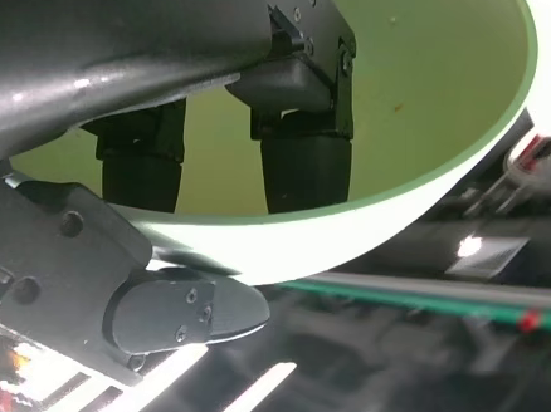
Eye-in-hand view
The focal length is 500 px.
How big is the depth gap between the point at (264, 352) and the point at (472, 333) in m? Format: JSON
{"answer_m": 1.09}
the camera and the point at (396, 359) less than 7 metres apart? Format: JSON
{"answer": true}
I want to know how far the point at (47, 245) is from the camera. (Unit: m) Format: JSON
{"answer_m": 0.08}
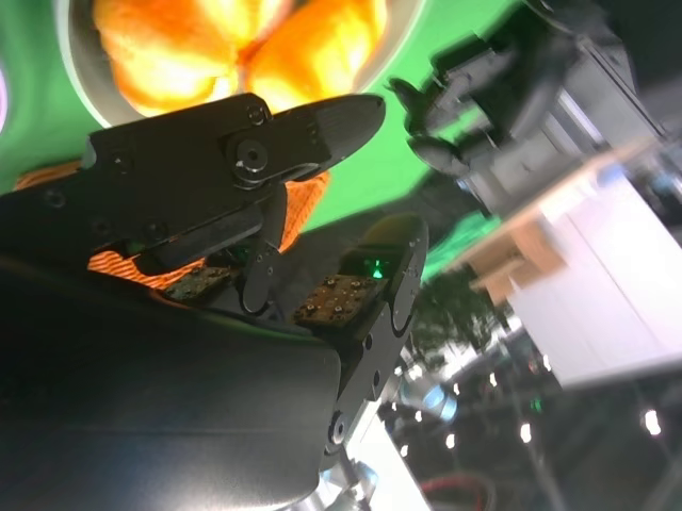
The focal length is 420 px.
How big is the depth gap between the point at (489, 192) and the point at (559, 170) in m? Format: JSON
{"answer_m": 0.29}
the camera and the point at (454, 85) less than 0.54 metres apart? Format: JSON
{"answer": true}
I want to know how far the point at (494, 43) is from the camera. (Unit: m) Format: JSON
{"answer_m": 0.30}
